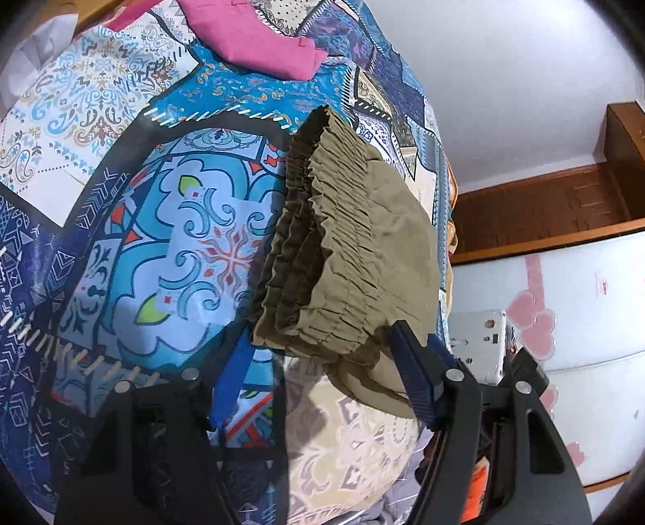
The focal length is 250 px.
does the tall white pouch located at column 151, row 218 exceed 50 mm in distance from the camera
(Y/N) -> Tall white pouch not found
